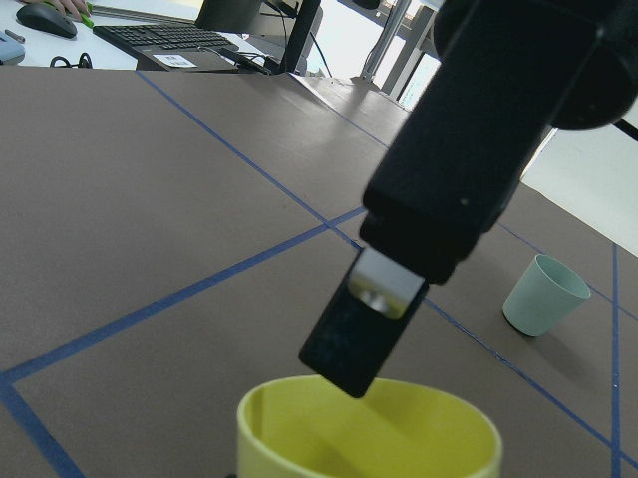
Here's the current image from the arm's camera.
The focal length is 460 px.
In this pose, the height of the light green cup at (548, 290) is 7.9 centimeters.
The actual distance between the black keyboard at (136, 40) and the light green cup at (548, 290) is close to 97.6 centimeters.
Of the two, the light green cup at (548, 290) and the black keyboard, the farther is the black keyboard.
